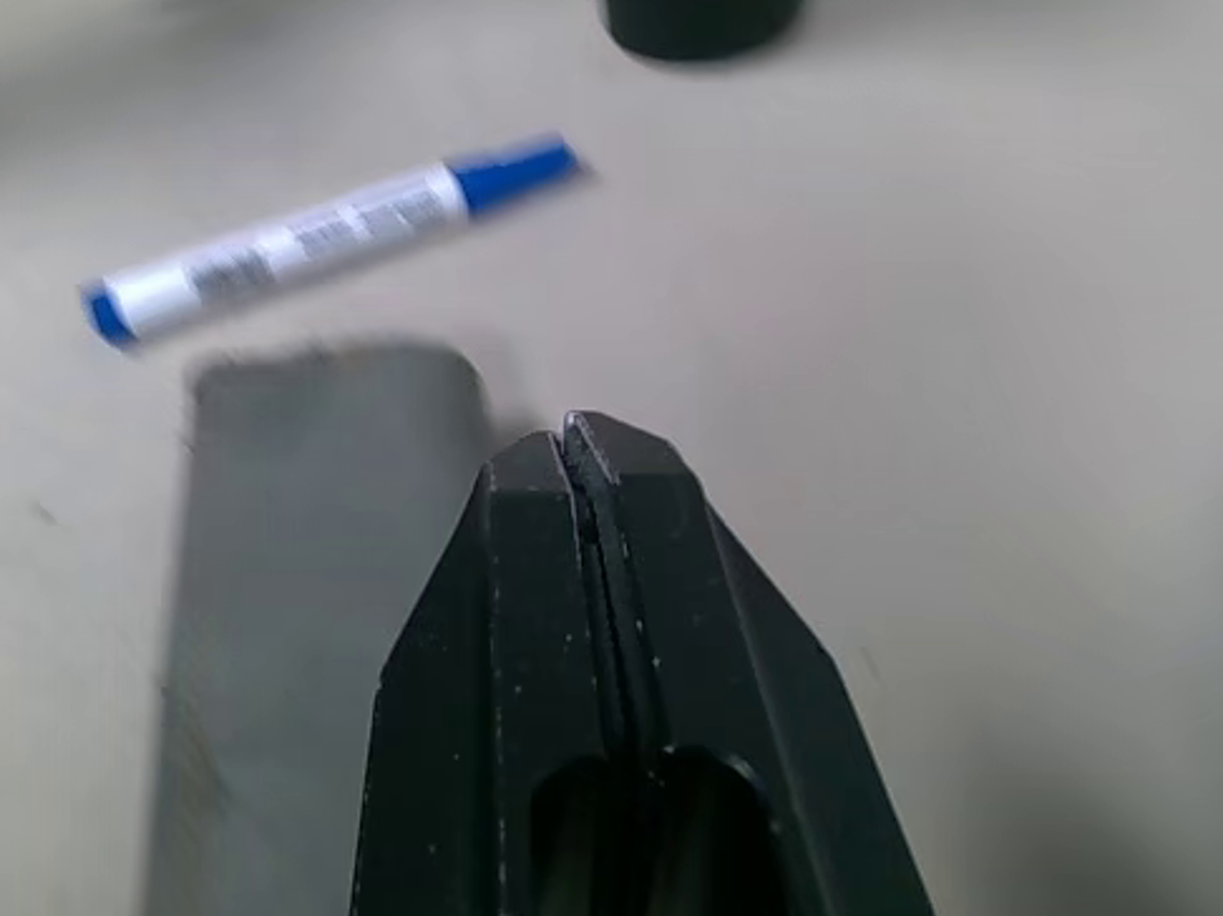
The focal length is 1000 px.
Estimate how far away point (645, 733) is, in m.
0.060
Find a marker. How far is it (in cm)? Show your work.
Position in the image: (134, 305)
Edge pixels: (94, 319), (572, 153)
Size in the image = sqrt((572 - 94)^2 + (319 - 153)^2) = 506 px
True size ≈ 12.4 cm
Depth = focal length * true size / size in the image = 1000 * 12.4 / 506 = 24.5 cm
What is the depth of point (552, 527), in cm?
7.3
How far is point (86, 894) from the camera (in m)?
0.152
